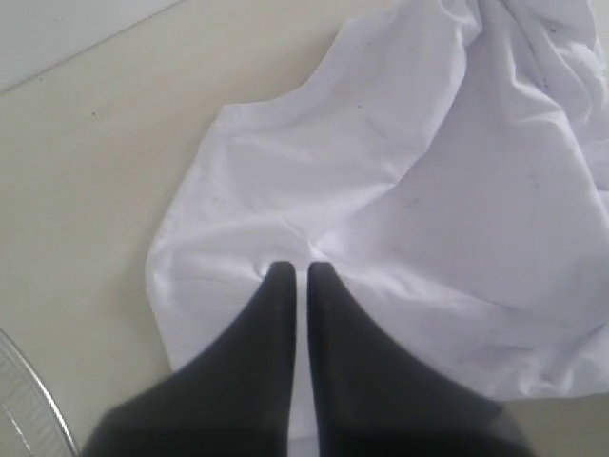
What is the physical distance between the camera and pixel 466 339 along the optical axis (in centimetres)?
37.8

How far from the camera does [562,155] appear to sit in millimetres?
414

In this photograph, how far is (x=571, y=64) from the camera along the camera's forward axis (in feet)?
1.451

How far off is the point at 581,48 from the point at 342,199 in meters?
0.277

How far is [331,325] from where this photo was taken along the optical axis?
8.9 centimetres

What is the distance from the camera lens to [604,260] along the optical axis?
40.4cm

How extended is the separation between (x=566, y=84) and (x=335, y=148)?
22.8cm

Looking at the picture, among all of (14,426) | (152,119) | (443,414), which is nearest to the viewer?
(443,414)

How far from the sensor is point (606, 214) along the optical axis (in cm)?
40.4

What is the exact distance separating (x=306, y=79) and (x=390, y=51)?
83 mm

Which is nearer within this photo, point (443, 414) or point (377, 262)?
point (443, 414)

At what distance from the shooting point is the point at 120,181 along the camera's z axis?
0.373m

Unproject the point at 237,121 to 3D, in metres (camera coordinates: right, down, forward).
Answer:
(-0.055, -0.073, 0.396)

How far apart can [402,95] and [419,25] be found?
7.4 centimetres

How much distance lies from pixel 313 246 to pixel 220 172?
0.319 ft

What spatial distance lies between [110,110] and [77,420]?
23.4 centimetres

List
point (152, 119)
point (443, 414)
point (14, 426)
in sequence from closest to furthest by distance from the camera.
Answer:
point (443, 414) < point (14, 426) < point (152, 119)

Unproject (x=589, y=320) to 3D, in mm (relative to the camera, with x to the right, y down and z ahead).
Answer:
(239, 94, 394)

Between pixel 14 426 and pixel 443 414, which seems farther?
pixel 14 426

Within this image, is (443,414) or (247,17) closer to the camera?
(443,414)

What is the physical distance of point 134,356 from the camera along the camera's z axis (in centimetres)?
34.4

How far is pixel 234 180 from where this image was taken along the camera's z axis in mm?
385

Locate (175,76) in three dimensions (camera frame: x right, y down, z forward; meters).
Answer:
(-0.108, -0.111, 0.399)
